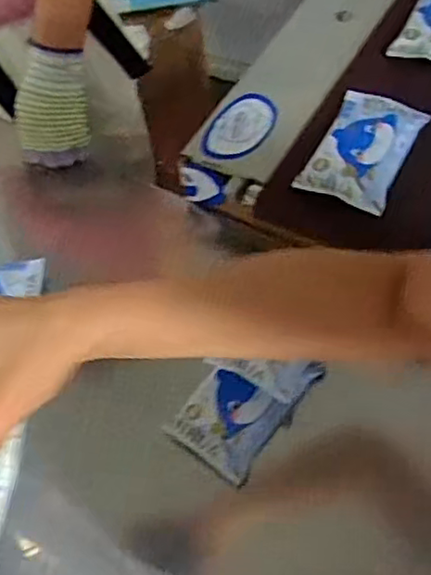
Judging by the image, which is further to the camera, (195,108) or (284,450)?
(195,108)

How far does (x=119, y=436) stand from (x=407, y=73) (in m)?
0.515

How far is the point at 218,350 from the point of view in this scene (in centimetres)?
36.2

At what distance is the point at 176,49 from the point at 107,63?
0.492 m

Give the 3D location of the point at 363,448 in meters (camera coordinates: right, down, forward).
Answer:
(0.174, 0.188, 0.737)

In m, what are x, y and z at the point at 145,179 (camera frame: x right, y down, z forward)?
(-0.100, -0.155, 0.903)

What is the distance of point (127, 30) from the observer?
1168 mm

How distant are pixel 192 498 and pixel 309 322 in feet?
1.432

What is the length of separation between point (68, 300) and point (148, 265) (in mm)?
636

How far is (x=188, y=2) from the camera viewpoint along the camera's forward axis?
1241 mm

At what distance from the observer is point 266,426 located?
55.8 cm

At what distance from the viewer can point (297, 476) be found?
74.5cm

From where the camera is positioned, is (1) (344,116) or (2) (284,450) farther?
(2) (284,450)

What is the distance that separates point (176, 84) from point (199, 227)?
2.189 ft

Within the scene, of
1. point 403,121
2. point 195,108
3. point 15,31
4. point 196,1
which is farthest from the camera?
point 195,108

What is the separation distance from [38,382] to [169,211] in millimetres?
657

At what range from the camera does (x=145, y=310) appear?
32.2 cm

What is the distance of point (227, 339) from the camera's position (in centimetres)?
35.9

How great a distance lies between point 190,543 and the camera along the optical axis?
2.390 ft

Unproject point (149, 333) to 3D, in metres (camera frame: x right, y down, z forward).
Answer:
(-0.034, 0.024, 0.329)

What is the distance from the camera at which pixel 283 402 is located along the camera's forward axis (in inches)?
22.00

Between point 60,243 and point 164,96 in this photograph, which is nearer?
point 60,243

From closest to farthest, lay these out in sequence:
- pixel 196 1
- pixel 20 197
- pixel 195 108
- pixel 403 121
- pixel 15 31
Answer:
pixel 403 121
pixel 15 31
pixel 20 197
pixel 196 1
pixel 195 108
